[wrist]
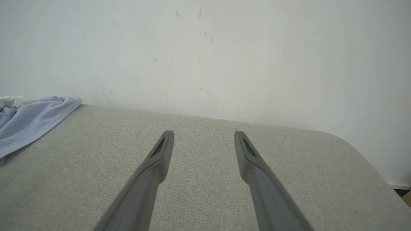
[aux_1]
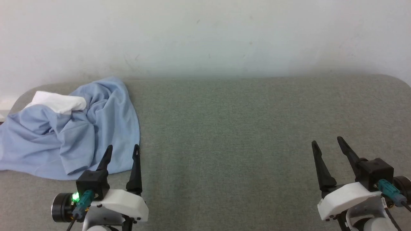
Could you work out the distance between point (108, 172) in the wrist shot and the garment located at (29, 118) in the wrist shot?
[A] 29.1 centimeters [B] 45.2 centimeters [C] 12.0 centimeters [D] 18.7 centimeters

A

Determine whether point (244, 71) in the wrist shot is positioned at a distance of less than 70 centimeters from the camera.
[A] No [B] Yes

B

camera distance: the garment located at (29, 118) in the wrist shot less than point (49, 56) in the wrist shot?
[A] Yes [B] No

A

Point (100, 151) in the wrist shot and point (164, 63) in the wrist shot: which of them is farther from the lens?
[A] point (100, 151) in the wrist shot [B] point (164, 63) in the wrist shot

B

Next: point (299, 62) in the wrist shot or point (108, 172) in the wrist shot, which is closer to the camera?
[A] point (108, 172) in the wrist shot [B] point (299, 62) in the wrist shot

A

